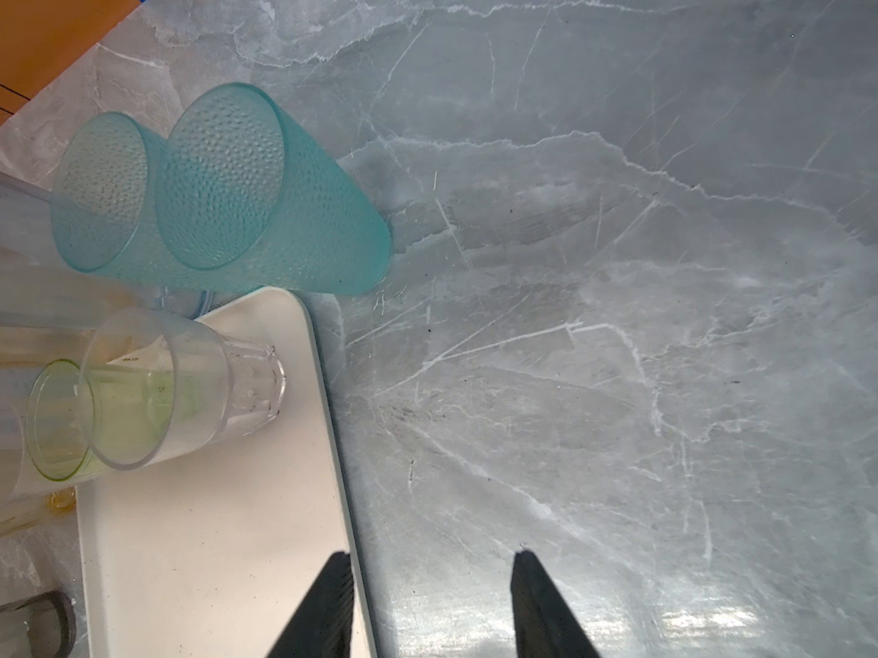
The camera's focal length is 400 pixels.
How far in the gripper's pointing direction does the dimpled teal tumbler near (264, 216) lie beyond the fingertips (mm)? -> 111mm
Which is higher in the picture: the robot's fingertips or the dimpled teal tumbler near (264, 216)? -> the dimpled teal tumbler near (264, 216)
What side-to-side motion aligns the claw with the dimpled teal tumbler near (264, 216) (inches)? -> 2.8in left
